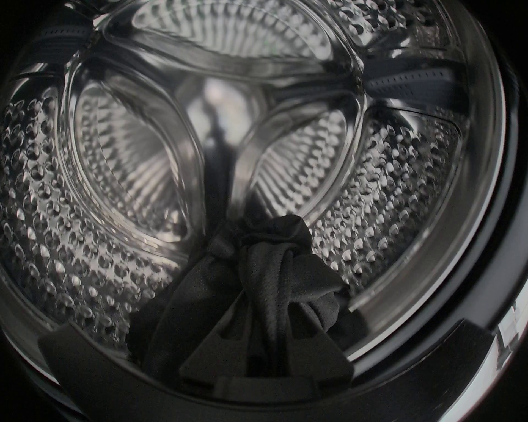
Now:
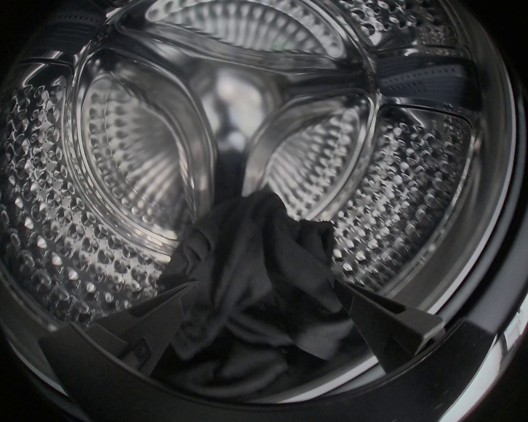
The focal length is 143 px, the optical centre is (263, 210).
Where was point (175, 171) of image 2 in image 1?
[167, 175]
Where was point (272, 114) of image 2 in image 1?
[260, 118]
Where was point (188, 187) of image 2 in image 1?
[180, 190]
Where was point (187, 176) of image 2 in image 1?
[178, 180]
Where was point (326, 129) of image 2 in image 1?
[315, 130]
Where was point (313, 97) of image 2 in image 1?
[300, 101]
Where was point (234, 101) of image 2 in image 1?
[222, 105]
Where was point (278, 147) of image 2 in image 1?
[267, 149]
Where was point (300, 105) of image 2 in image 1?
[288, 110]
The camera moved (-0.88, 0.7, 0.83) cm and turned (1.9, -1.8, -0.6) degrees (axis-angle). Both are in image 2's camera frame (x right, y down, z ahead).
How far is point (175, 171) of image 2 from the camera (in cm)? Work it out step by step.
Match in image 1: (167, 175)
Lens distortion: too large to triangulate
Depth: about 15.9 cm
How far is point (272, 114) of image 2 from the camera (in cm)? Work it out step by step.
Match in image 1: (260, 118)
Lens distortion: too large to triangulate
Depth: about 14.8 cm
